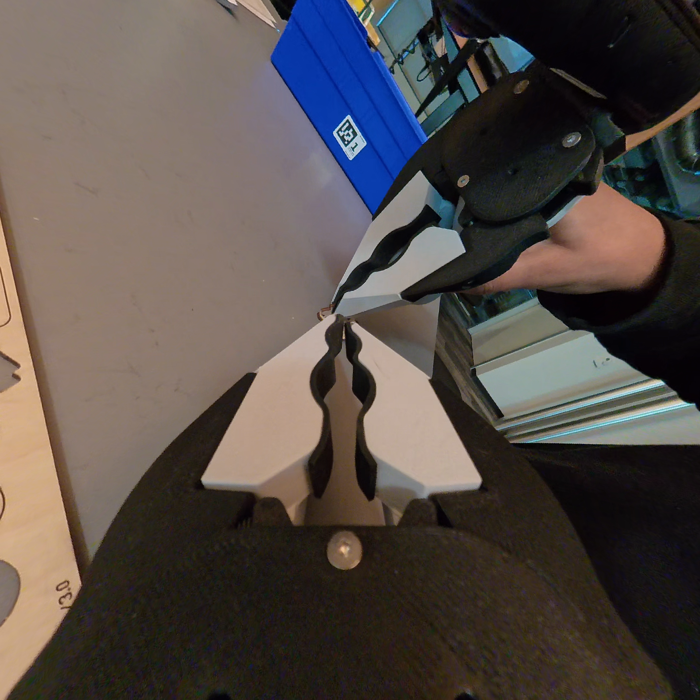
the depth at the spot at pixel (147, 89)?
About 18.1cm
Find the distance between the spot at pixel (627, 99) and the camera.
About 10.2cm
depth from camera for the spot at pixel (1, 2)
About 13.2cm
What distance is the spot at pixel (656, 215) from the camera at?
About 15.0cm
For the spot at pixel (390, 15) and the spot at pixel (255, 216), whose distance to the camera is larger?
The spot at pixel (390, 15)
